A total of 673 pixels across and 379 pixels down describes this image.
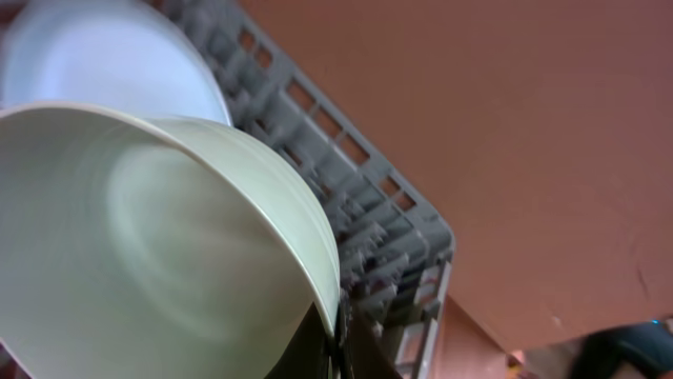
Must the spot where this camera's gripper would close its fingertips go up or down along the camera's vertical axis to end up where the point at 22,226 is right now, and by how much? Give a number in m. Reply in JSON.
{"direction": "up", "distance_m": 0.022}

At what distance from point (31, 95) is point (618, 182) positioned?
0.560 meters

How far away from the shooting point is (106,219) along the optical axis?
0.443ft

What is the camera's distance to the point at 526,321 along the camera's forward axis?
53.5 centimetres

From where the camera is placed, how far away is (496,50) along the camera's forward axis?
1.171 feet

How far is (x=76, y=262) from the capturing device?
128mm

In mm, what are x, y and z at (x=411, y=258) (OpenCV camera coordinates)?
(115, 103, 501)

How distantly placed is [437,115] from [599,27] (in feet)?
0.558

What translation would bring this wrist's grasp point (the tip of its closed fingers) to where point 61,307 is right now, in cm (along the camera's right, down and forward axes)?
(-9.9, 0.9, 2.8)

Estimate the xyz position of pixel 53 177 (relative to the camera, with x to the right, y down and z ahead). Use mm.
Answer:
(-96, -4, 116)

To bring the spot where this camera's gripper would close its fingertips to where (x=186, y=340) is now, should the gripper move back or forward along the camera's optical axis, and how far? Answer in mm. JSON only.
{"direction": "forward", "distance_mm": 48}

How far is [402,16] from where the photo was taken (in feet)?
1.237

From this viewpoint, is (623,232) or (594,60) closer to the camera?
(594,60)

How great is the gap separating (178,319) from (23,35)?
0.225 m

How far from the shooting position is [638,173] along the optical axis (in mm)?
366

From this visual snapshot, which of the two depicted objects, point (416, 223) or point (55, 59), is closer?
point (55, 59)

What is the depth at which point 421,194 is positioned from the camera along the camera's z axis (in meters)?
0.489

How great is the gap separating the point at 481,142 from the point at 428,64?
11.5cm

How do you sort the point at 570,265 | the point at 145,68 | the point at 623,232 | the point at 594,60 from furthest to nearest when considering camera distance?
the point at 570,265, the point at 623,232, the point at 594,60, the point at 145,68

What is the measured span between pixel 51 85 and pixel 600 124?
50.2 centimetres

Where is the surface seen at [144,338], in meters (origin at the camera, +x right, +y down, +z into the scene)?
(-0.076, 0.061, 0.137)

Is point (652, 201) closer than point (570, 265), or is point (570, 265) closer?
point (652, 201)

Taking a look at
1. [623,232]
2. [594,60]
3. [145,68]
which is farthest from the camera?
[623,232]

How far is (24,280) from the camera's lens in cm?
11.5

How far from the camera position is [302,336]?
0.225 ft

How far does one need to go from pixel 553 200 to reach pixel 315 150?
1.034 ft

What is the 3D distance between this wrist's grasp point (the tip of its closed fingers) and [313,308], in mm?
15
